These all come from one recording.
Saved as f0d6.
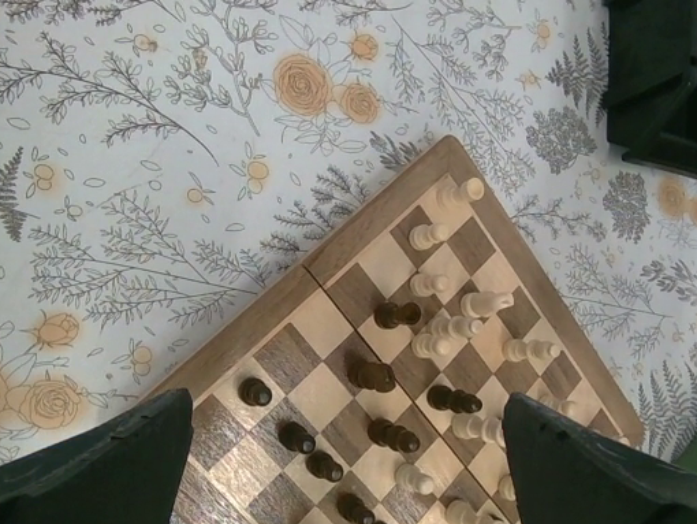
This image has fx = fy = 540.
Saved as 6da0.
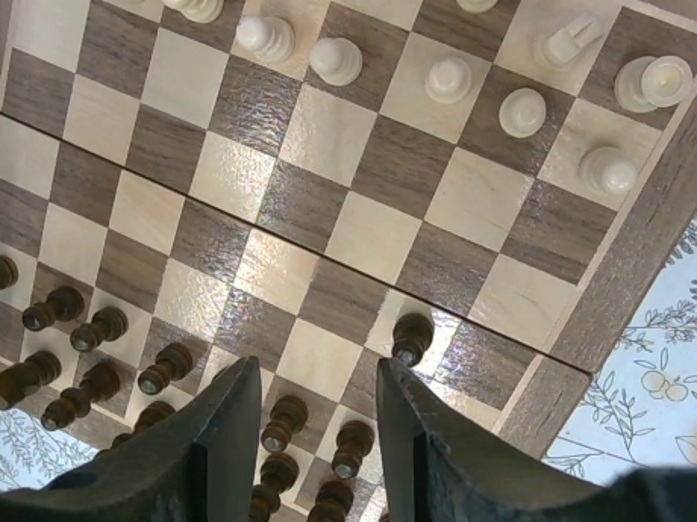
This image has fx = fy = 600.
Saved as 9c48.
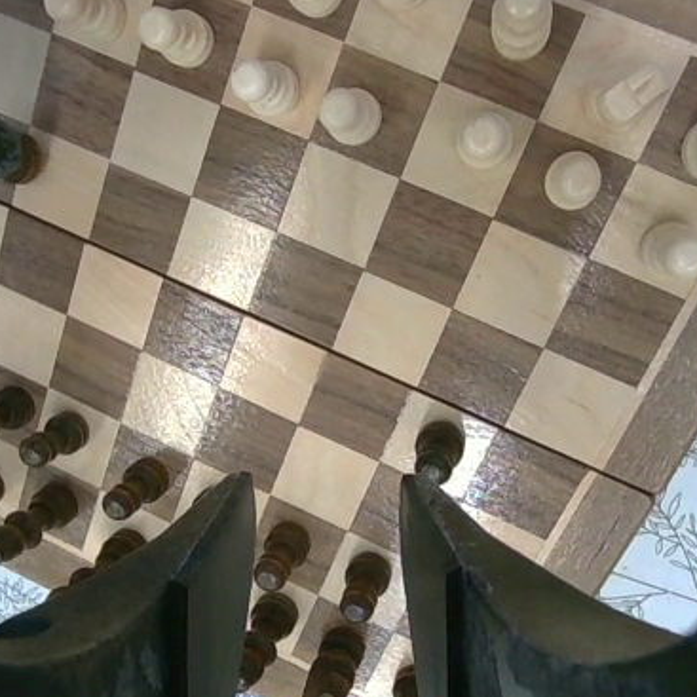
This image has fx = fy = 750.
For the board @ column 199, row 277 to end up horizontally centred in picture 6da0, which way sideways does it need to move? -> right
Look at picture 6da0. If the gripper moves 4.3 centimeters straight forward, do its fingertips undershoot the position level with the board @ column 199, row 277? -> Yes
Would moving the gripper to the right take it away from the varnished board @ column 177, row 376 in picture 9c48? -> Yes
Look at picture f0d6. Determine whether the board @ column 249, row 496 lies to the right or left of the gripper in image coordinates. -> left
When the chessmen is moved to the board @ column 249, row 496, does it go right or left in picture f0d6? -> left
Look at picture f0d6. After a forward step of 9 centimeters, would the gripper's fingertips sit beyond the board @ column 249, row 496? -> Yes
